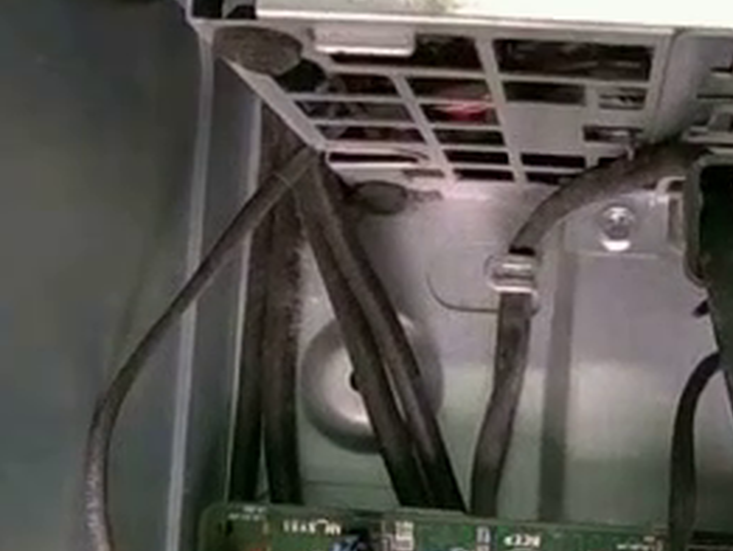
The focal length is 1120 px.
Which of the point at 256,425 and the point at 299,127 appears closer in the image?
the point at 299,127

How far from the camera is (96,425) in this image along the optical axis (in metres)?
0.172

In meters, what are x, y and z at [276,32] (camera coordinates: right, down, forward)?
(-0.010, -0.029, 0.139)

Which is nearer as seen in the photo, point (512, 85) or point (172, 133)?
point (512, 85)

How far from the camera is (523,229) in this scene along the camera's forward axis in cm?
21.4

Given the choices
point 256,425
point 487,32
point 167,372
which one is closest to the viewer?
point 487,32

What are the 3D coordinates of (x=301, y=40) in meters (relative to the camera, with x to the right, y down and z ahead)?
(-0.007, -0.028, 0.141)

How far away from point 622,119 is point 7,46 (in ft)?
0.269

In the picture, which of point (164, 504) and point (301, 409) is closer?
point (164, 504)

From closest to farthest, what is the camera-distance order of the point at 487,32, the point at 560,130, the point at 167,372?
the point at 487,32
the point at 560,130
the point at 167,372

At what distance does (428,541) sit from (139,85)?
3.59 inches

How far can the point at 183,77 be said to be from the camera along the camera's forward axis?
0.203 metres

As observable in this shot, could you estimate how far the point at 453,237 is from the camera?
22.4 centimetres

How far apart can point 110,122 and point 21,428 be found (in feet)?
0.162

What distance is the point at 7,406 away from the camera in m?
0.147

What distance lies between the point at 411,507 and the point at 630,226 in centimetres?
6.8

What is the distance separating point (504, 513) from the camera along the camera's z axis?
212mm

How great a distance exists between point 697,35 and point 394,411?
10.9 centimetres

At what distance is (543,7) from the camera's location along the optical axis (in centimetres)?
12.8

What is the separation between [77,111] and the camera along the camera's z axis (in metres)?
0.165

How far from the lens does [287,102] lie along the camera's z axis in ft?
0.557

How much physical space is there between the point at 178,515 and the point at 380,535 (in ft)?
0.117

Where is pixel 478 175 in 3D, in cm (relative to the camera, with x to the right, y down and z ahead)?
(2.1, -1.8, 20.8)
